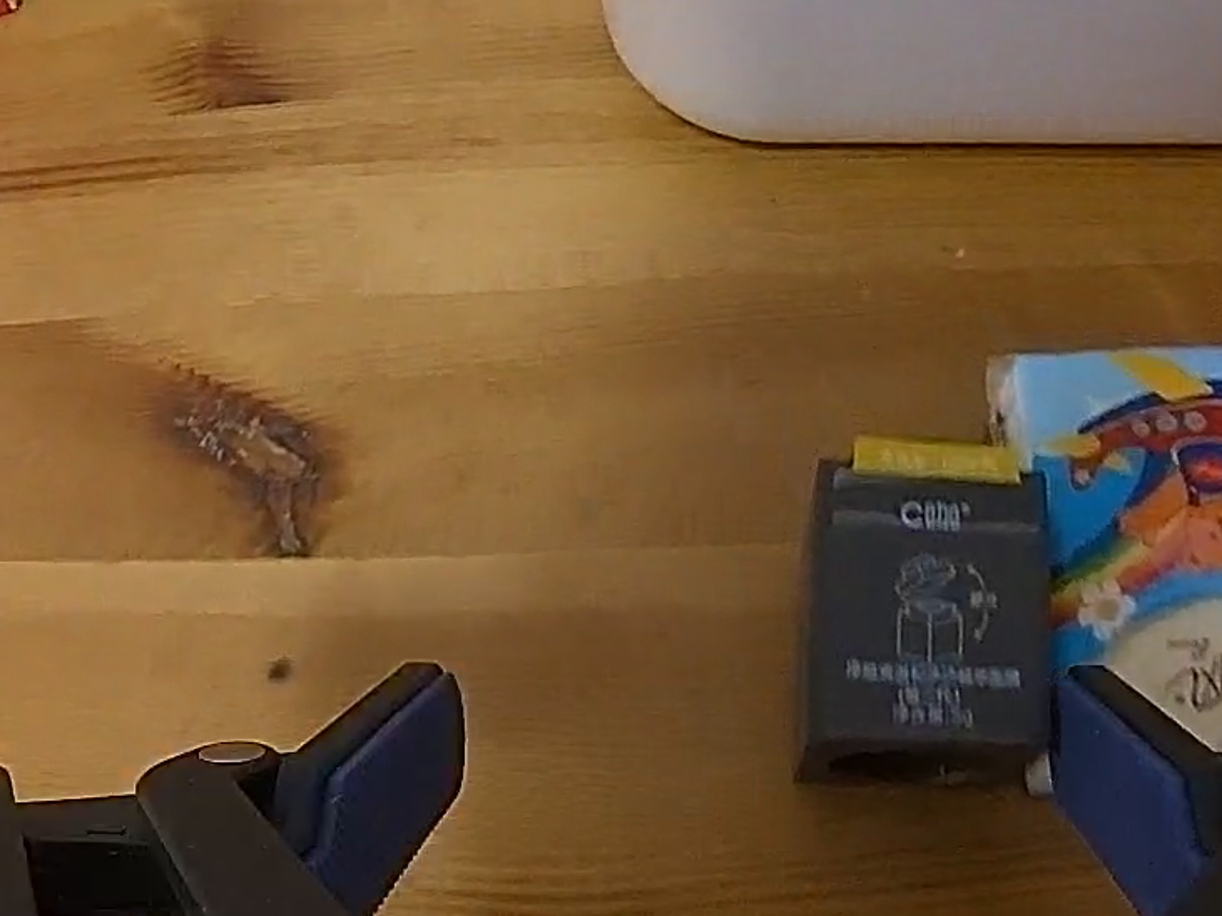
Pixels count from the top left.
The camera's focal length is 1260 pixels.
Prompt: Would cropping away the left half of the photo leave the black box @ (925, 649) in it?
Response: yes

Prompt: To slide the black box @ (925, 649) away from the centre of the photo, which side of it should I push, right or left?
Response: left

